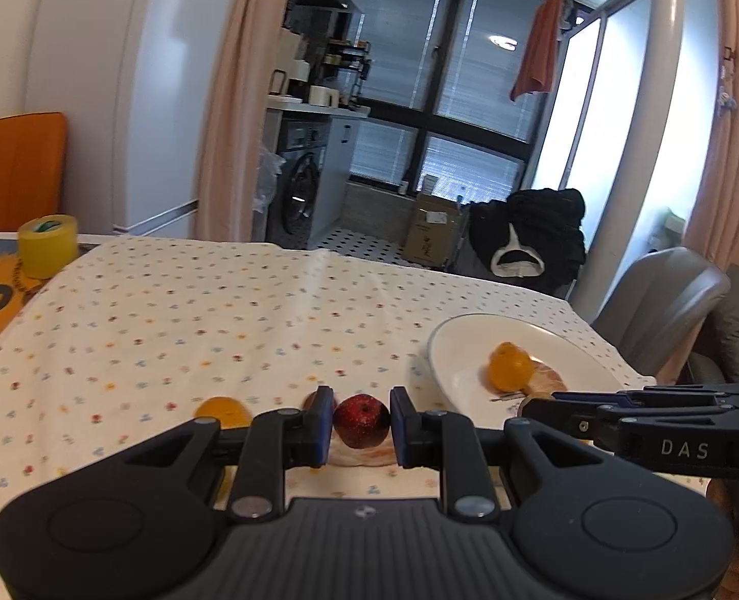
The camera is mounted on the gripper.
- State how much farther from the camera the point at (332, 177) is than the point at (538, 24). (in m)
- 0.77 m.
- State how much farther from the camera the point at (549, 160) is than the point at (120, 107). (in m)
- 1.47 m.
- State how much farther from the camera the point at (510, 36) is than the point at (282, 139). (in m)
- 0.63 m.
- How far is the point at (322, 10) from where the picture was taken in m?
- 2.20 m.
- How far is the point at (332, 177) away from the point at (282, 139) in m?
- 0.88 m.
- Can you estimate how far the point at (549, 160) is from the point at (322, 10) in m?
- 1.94 m.
